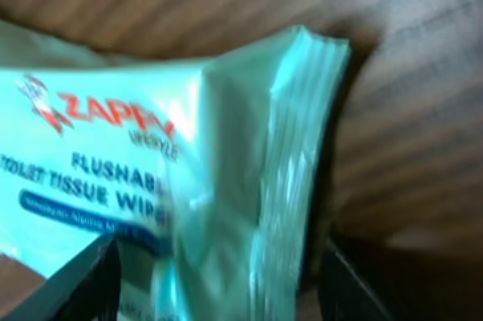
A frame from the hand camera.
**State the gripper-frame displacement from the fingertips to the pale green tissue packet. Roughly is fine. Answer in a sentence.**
To bring the fingertips to the pale green tissue packet, the gripper must move 0.01 m to the left, 0.02 m up and 0.01 m forward.

